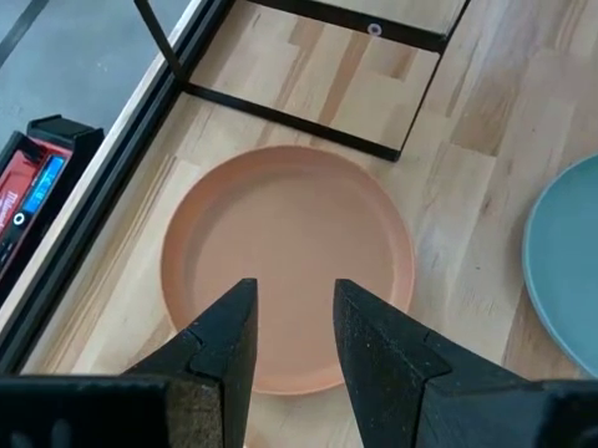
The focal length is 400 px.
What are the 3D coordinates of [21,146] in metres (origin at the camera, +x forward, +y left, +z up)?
(0.842, 0.617, 0.174)

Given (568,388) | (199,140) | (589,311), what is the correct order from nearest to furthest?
(568,388), (589,311), (199,140)

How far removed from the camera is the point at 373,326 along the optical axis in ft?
0.257

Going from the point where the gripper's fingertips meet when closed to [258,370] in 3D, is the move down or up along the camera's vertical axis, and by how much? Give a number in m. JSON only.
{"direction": "down", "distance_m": 0.086}

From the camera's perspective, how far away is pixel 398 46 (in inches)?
14.86

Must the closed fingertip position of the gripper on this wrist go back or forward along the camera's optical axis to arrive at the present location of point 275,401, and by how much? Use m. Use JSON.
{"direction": "forward", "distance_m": 0.173}

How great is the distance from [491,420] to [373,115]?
1.087 ft

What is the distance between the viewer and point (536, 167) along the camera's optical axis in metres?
0.335

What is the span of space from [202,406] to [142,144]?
34.1 cm

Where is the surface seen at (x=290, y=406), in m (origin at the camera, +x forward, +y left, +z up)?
(0.282, 0.006, -0.128)

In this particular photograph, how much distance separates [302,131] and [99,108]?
1.308 metres

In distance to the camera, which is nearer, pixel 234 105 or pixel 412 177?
pixel 412 177

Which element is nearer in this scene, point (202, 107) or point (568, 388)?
point (568, 388)

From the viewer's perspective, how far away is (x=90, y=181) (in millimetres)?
327

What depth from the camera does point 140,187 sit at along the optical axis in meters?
0.340

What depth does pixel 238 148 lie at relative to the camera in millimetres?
349

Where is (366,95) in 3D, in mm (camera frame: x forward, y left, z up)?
(362, -59, 114)

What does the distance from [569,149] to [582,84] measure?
0.065 metres

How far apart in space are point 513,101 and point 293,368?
0.285 meters

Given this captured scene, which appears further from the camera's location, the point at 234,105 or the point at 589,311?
the point at 234,105

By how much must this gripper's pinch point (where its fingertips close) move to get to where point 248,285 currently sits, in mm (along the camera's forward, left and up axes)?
(-12, 13, 5)

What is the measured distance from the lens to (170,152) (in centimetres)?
35.0

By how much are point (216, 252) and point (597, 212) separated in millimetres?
290

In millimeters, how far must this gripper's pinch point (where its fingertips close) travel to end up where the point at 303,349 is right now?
197

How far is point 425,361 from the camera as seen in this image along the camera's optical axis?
65mm

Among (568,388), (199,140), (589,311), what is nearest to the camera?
(568,388)

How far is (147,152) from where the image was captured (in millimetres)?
350
